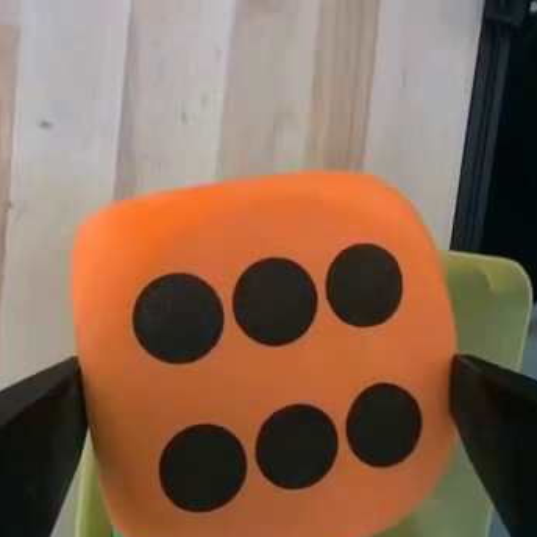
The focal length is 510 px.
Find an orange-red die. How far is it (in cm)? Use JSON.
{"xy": [263, 359], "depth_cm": 9.6}
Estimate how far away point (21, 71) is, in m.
0.21
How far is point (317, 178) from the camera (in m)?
0.10
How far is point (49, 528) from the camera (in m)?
0.09
